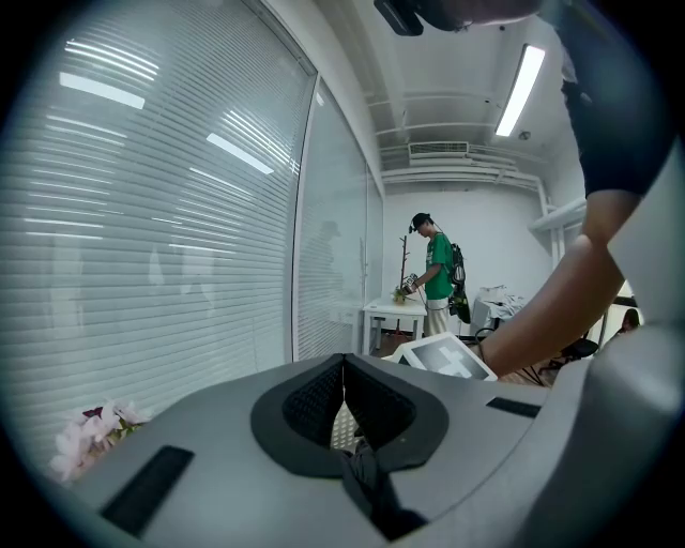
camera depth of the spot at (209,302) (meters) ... 0.331
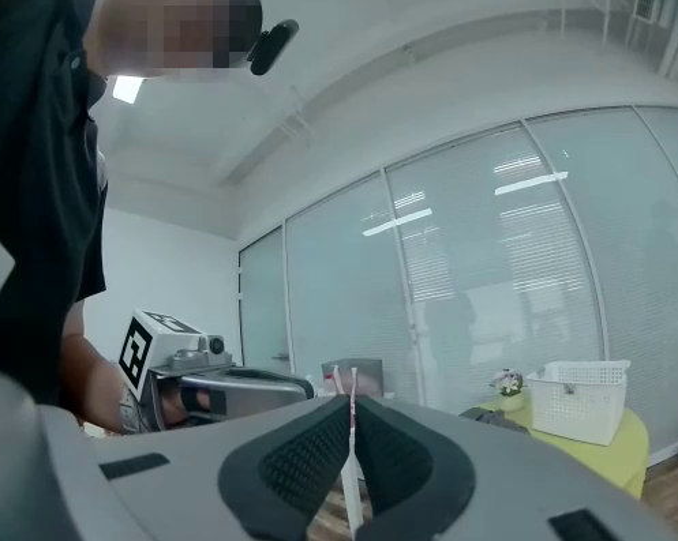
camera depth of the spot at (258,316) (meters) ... 2.101
